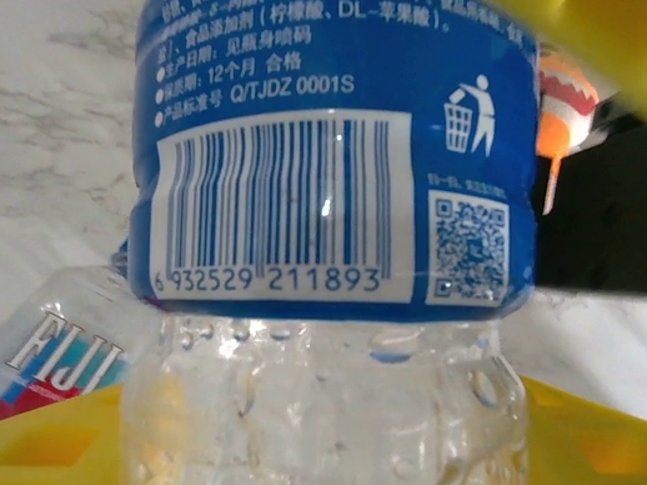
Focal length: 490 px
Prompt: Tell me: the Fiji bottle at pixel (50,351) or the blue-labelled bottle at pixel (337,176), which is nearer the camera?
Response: the blue-labelled bottle

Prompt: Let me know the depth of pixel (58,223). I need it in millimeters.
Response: approximately 275mm

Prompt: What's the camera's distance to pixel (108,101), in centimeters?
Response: approximately 34.4cm

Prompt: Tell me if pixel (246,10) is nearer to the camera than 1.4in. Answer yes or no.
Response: no

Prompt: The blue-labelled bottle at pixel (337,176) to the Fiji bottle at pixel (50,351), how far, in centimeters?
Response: approximately 16.8cm

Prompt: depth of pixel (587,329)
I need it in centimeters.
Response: approximately 39.9cm

